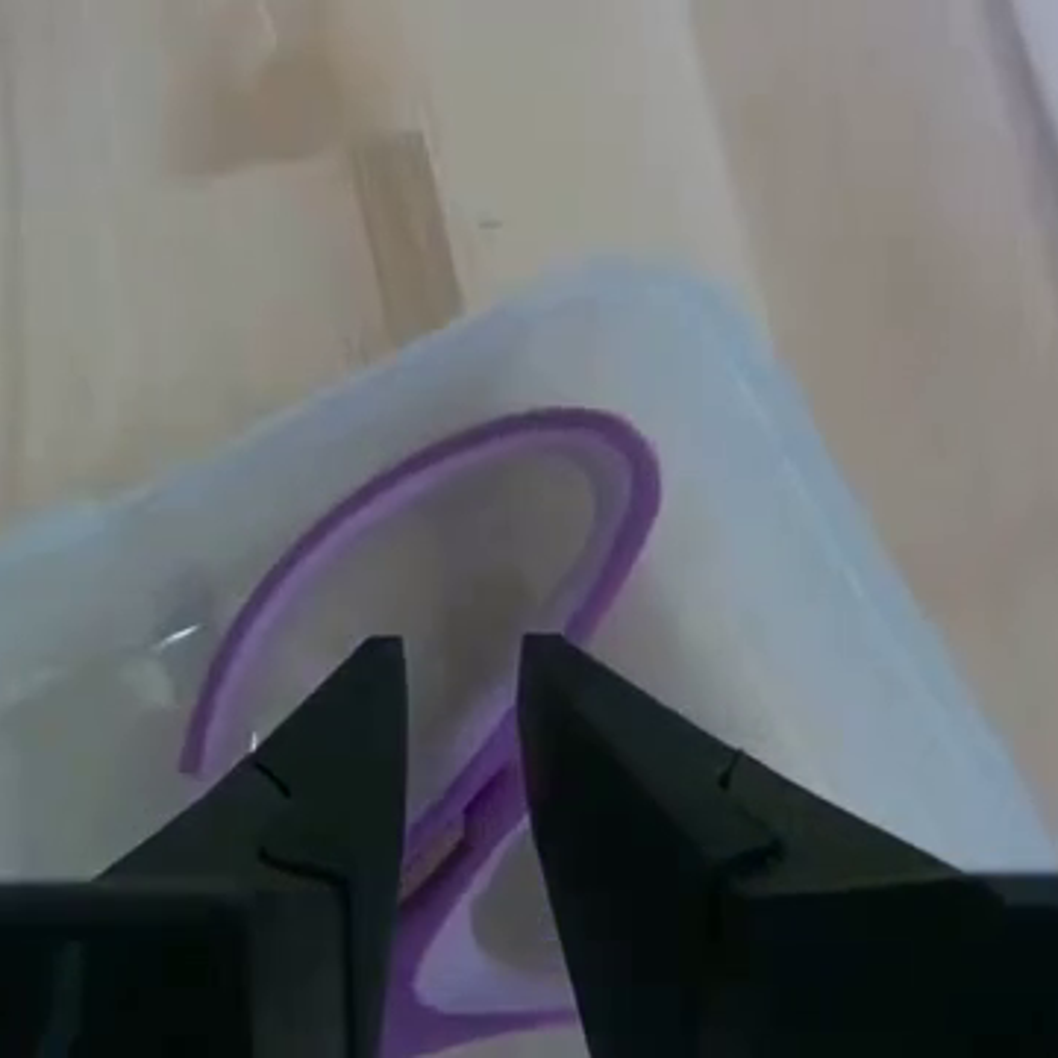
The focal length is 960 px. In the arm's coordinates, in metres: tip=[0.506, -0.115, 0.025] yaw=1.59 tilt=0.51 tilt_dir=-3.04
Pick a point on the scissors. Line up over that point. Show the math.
Scissors: at (442, 559)
Spot straight below the gripper: (471, 685)
Error right in the picture: about -0.004 m
Error up in the picture: about 0.018 m
Picture right, in the arm's axes = (cos(yaw), sin(yaw)) = (cos(1.59), sin(1.59)) = (-0.019, 1.000)
Picture up, in the arm's axes = (-sin(yaw), cos(yaw)) = (-1.000, -0.019)
Move = error right * picture right + error up * picture up = -0.004 * (-0.019, 1.000) + 0.018 * (-1.000, -0.019) = (-0.018, -0.004) m
Goal = tip + move = (0.506, -0.115) + (-0.018, -0.004) = (0.488, -0.119) m
Distance to move = sqrt((-0.018)^2 + (-0.004)^2) = 0.018 m
Lined up already (within 0.02 m)? 0.018 < 0.02, so yes
